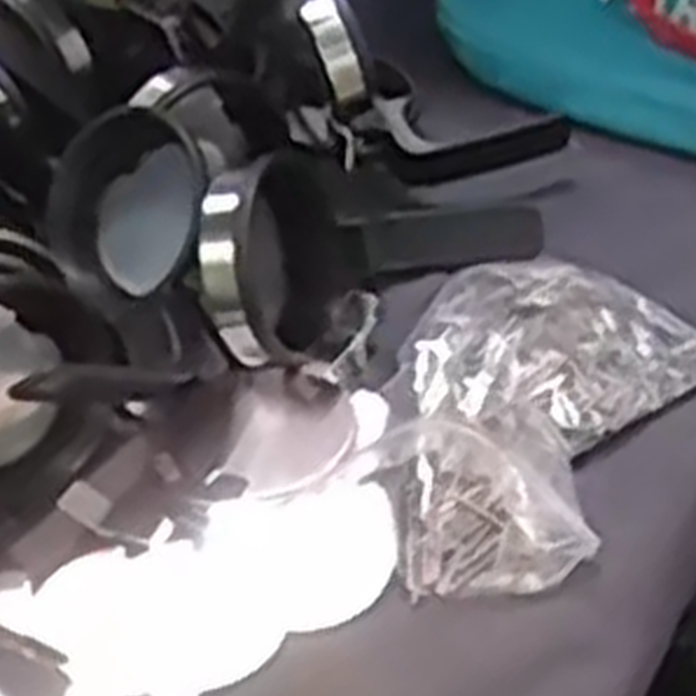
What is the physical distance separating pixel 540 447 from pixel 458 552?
0.04 metres

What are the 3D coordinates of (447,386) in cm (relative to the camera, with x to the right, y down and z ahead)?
(3.4, 1.3, 54.0)

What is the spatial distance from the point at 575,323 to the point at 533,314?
1.5 centimetres

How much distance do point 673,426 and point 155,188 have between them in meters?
0.20

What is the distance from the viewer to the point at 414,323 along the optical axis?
56.7 cm

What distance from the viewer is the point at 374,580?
48.1cm

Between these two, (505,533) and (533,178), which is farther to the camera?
(533,178)

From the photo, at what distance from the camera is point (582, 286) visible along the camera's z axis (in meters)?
0.57

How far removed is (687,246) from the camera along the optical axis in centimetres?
62.3

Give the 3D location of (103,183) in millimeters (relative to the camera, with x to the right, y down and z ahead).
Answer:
(-87, -59, 573)

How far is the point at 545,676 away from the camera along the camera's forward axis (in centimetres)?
45.9

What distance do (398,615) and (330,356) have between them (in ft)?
0.32

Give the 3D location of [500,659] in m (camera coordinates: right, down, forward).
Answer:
(0.046, 0.094, 0.466)

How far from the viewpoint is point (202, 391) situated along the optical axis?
0.54 m

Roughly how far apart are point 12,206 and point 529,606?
0.830 feet

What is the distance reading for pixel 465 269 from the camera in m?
0.58

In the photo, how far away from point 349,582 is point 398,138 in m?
0.20

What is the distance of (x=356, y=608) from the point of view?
475 millimetres

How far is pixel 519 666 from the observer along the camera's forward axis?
0.46 m

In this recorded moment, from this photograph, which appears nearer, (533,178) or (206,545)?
(206,545)
